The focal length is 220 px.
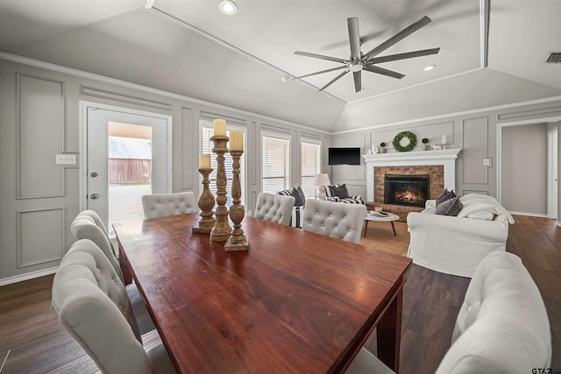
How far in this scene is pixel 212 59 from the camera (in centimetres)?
306

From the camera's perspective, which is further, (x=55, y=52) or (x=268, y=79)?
(x=268, y=79)

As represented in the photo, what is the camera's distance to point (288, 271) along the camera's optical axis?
933 millimetres

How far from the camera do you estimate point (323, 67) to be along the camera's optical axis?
11.5 ft

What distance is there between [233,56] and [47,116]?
93.2 inches

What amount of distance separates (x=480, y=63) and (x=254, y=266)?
4.73 metres

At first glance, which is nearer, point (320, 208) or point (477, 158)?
point (320, 208)

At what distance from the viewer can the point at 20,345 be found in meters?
1.53

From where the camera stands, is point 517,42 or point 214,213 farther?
point 517,42

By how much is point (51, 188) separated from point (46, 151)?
431 mm

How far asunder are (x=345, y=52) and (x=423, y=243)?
2752 mm

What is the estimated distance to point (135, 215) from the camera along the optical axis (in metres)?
3.14

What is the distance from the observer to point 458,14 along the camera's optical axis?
7.99ft

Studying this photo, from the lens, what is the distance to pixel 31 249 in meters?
2.46

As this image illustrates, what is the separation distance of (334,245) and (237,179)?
681mm

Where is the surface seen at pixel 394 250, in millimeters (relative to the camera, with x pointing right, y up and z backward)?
(1722, -950, -3256)

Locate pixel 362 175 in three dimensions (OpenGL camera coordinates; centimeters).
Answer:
(234, 33, -618)

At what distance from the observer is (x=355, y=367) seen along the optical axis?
0.77m

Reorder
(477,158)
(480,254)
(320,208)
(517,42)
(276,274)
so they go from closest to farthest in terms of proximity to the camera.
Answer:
(276,274) → (320,208) → (480,254) → (517,42) → (477,158)

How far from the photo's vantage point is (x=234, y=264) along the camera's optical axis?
1.00 meters

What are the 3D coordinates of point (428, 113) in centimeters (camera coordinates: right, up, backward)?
(338, 169, -495)

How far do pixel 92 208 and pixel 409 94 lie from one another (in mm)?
5869

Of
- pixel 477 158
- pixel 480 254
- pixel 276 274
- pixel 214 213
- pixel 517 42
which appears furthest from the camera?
pixel 477 158
